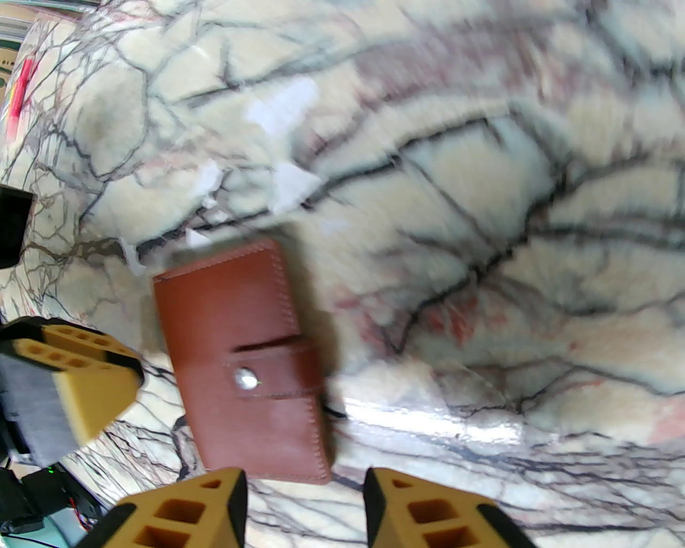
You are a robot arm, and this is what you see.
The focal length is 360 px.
Operator: Project the fingertip-to-card holder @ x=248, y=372 vector onto the approach axis: how long is it, in cm?
Robot: Something like 4.8 cm.
Operator: How far must I translate sideways so my jaws align with the card holder, in cm?
Robot: Maybe 2.6 cm left.
